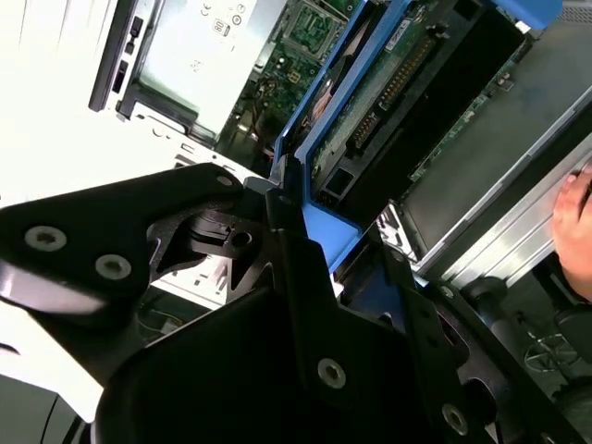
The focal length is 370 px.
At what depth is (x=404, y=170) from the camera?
127mm

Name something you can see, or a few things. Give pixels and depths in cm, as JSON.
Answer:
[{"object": "disk", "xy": [407, 83], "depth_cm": 11.7}]

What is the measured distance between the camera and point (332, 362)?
6.9 cm

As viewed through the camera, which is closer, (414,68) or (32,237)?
(32,237)

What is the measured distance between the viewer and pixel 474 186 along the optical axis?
0.359m

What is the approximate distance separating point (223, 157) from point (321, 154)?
0.579 feet

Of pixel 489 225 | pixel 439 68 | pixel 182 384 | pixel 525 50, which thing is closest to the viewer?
pixel 182 384

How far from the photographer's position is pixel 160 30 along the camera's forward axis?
0.270 meters

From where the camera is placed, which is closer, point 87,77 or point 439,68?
point 439,68

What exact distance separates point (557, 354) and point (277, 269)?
2.241 metres

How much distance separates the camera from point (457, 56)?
4.29 inches

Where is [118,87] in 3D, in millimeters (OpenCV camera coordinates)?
(-138, -104, 284)

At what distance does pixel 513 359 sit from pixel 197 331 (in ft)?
0.294

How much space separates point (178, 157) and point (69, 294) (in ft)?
0.868

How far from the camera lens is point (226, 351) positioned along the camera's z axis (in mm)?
68

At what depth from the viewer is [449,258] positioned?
364 mm

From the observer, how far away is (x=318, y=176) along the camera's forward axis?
0.143 m

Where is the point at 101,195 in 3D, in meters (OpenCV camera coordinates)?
(-0.043, -0.005, 0.081)
